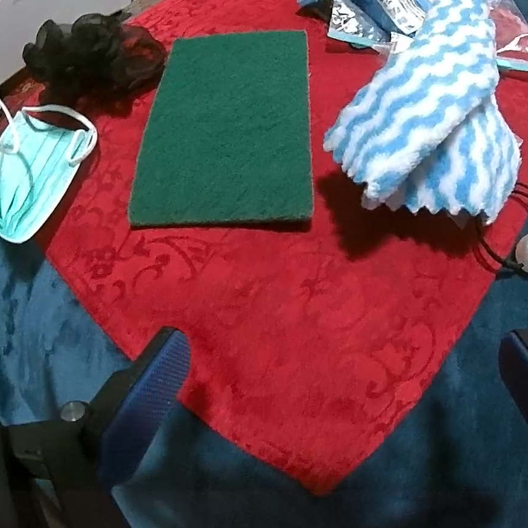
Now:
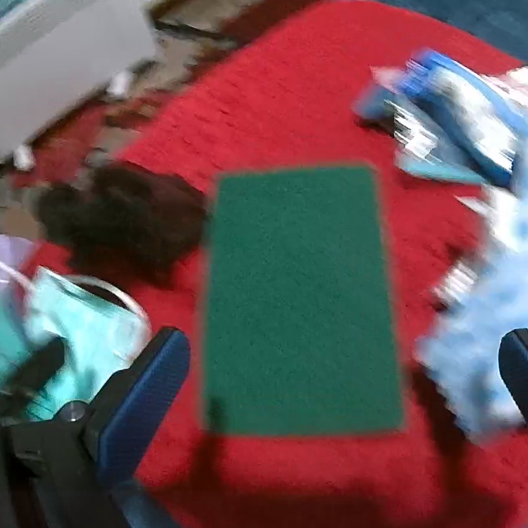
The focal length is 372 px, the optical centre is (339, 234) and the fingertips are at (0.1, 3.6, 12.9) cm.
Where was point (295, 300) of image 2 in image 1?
[225, 123]
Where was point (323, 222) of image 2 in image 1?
[257, 66]
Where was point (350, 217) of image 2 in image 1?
[280, 62]
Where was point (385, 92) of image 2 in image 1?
out of view
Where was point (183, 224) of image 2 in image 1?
[144, 60]
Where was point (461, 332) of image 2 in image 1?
[357, 114]
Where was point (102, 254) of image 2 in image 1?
[72, 91]
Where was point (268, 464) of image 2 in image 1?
[182, 246]
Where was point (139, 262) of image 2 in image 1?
[102, 96]
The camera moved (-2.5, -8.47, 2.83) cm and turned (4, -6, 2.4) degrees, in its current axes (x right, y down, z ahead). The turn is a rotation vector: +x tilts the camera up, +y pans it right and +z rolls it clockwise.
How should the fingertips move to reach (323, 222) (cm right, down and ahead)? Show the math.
Match in image 1: (257, 66)
Lens distortion: too large to triangulate
Depth ≈ 20.2 cm
Right of the camera = (x - centre x) · depth / focal length = (323 - 339) · 20.2 / 372 = -0.9 cm
Down from the camera = (y - centre y) · depth / focal length = (222 - 234) · 20.2 / 372 = -0.7 cm
From the fingertips = (right, down, depth) - fingertips = (-0.9, -0.7, 20.2) - (0.1, 3.6, 12.9) = (-1.0, -4.3, 7.3) cm
Between the fingers? no
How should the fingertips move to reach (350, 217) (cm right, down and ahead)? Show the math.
Match in image 1: (280, 62)
Lens distortion: too large to triangulate
Depth ≈ 20.3 cm
Right of the camera = (x - centre x) · depth / focal length = (350 - 339) · 20.3 / 372 = 0.6 cm
Down from the camera = (y - centre y) · depth / focal length = (217 - 234) · 20.3 / 372 = -0.9 cm
From the fingertips = (right, down, depth) - fingertips = (0.6, -0.9, 20.3) - (0.1, 3.6, 12.9) = (0.5, -4.5, 7.4) cm
Between the fingers? no
